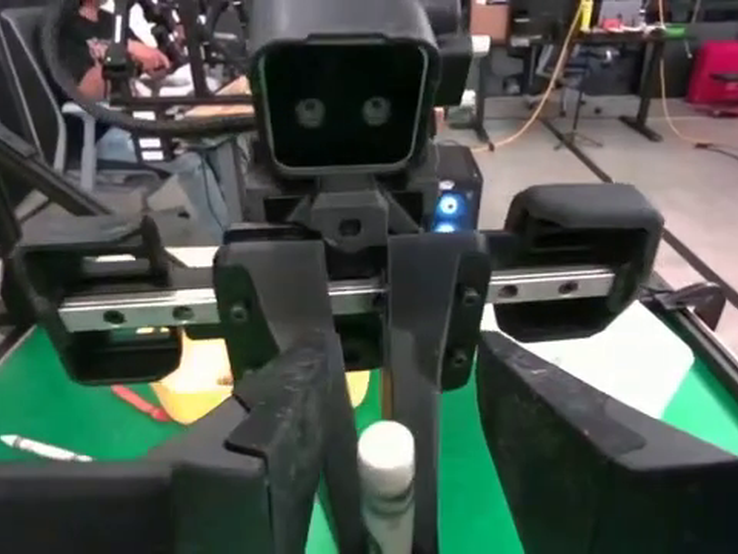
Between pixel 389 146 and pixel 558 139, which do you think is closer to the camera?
pixel 389 146

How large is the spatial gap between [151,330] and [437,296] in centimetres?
10.3

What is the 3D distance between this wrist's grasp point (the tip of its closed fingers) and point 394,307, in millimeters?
23

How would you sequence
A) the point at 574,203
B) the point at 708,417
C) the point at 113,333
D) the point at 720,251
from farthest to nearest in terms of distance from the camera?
the point at 720,251, the point at 708,417, the point at 113,333, the point at 574,203

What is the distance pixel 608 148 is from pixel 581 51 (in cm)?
97.1

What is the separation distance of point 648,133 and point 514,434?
15.330 feet

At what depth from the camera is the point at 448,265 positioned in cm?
13.3

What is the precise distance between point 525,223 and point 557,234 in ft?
0.04

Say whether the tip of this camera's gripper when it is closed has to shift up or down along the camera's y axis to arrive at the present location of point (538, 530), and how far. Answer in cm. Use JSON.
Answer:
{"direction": "down", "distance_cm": 2.3}

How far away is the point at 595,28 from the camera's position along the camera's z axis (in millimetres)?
3687

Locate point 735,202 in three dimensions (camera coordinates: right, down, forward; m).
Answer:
(2.119, -0.431, 2.863)

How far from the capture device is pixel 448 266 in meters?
0.13

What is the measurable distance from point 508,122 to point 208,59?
3.20 metres

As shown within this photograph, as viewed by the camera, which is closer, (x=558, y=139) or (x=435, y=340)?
(x=435, y=340)

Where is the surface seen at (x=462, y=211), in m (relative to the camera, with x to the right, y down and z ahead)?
(0.371, -0.261, 1.996)

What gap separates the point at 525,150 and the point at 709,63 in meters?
1.99

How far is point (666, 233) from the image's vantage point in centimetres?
255.1

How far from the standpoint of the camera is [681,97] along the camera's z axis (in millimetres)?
4572

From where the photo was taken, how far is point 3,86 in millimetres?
2790

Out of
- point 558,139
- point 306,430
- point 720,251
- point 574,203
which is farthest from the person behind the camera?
point 558,139

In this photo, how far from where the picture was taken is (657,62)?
4.08 meters

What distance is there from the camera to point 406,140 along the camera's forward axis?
0.15 metres

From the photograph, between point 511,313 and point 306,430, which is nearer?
point 306,430

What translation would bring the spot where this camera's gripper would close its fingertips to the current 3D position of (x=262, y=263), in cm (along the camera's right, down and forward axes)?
(-3.8, -2.1, 2.0)

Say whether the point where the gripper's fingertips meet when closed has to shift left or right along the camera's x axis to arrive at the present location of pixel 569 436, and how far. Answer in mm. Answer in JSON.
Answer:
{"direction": "right", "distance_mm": 18}

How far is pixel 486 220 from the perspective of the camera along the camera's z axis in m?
2.73

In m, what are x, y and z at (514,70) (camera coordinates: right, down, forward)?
(1.235, -1.760, 4.222)
